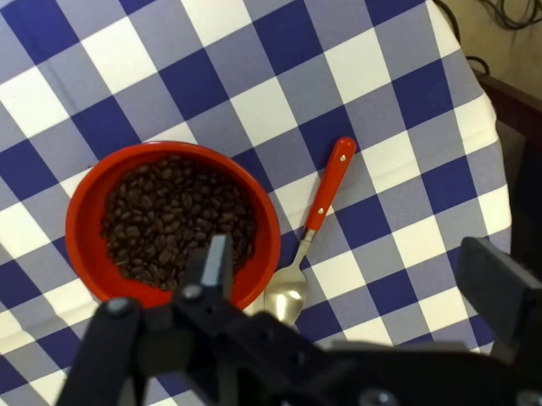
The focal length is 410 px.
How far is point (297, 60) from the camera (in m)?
0.328
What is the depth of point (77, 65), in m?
0.322
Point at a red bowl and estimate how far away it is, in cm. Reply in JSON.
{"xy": [95, 268], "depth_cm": 34.1}
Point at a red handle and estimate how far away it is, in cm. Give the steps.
Location: (344, 150)
Endpoints: (310, 229), (349, 137)
Size in the image = sqrt((349 - 310)^2 + (229 - 137)^2) = 100 px
Actual size: about 8.9 cm
Distance from the camera = focal length * actual size / size in the image = 410 * 8.9 / 100 = 36.5 cm
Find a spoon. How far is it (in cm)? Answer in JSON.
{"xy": [285, 291], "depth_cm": 39.4}
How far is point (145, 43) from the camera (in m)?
0.318
